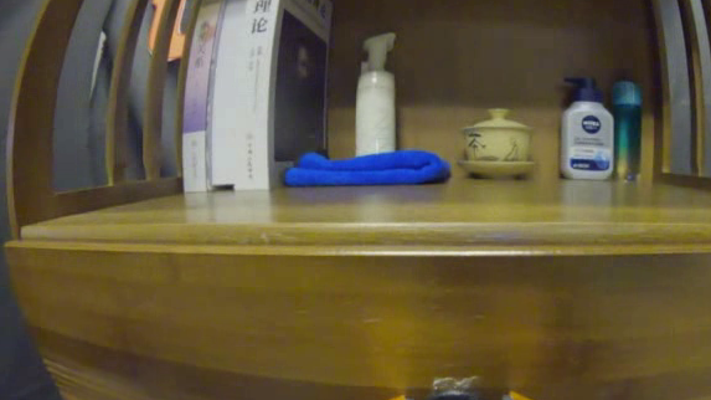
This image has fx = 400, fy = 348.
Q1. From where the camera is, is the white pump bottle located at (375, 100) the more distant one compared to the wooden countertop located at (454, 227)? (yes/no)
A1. yes

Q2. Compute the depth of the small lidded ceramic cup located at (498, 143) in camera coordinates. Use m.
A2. About 0.438 m.

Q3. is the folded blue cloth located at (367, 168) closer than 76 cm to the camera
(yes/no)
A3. yes

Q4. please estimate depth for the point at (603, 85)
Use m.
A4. Looks like 0.464 m.

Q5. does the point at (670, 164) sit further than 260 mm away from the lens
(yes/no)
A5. yes

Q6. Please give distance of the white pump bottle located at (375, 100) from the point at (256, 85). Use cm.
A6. Roughly 15.9 cm.

